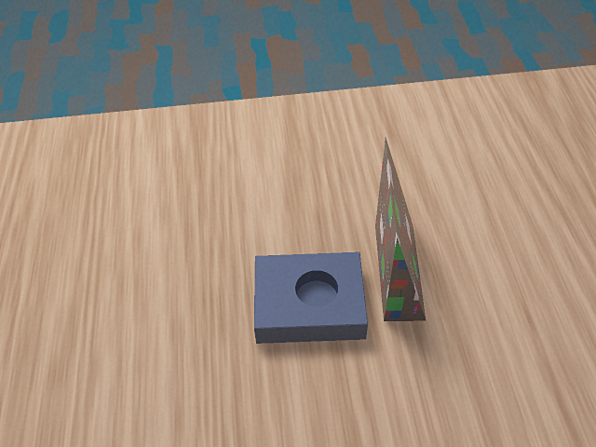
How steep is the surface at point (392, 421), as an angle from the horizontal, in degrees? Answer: 0
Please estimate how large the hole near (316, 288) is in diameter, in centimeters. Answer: 3
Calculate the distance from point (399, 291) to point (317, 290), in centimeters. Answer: 6
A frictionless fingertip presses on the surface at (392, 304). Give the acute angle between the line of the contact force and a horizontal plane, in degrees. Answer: 0
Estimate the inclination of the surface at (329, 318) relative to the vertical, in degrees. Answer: 90
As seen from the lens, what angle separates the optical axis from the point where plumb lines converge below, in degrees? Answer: 39
